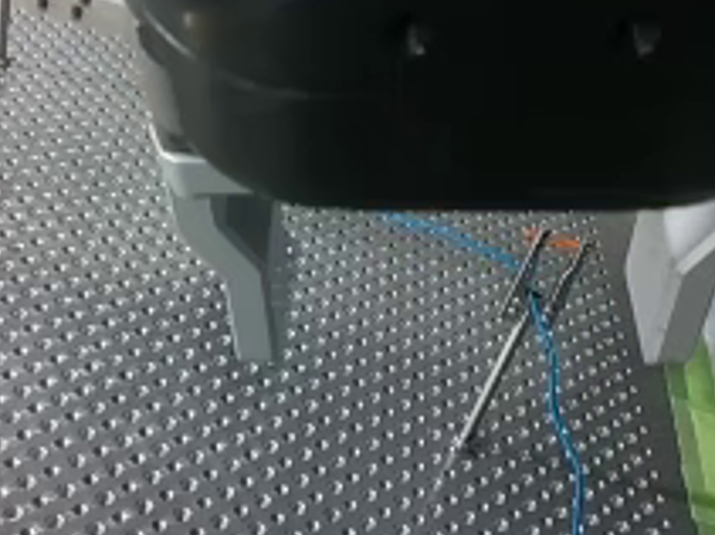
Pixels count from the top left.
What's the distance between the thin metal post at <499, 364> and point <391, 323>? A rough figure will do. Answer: 5 in.
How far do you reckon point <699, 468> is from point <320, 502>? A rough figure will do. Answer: 11 in.
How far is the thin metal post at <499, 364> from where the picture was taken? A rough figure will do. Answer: 23 in.
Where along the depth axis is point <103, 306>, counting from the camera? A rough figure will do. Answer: 25 in.
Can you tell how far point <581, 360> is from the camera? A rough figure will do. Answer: 29 in.
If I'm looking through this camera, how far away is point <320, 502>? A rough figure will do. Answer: 22 in.
